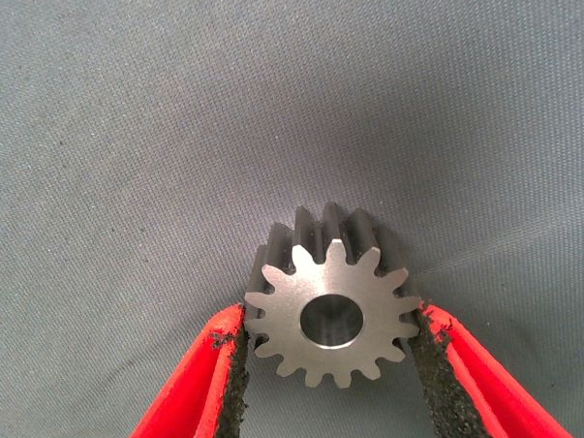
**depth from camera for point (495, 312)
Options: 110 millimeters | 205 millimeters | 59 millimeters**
110 millimeters

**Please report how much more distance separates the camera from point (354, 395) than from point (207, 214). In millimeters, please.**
22 millimeters

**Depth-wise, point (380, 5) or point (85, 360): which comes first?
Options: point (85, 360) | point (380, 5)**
point (380, 5)

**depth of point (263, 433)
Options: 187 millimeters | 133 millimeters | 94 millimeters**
133 millimeters

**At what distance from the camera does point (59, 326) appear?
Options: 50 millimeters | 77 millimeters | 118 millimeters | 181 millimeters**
118 millimeters

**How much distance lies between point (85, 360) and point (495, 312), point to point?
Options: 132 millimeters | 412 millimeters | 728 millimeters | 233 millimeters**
132 millimeters

